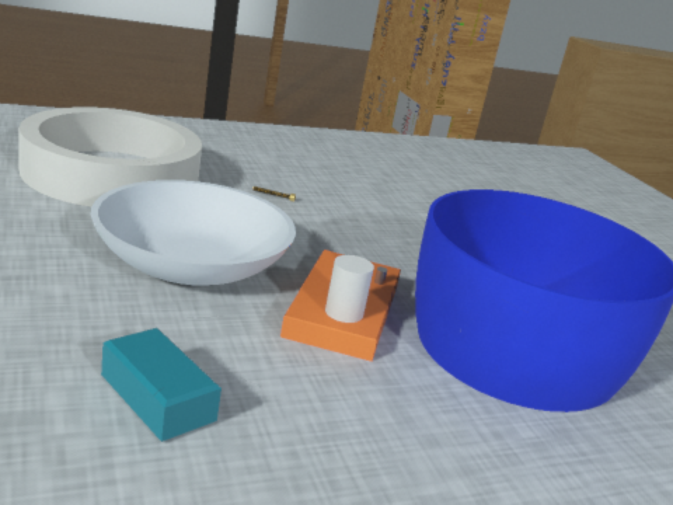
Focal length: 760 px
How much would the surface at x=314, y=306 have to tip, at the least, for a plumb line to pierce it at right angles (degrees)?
0°

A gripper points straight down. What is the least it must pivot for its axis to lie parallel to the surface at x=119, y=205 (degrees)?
30°

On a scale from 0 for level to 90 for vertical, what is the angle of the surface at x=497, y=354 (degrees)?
81°

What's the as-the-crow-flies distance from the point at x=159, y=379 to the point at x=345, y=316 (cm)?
9cm

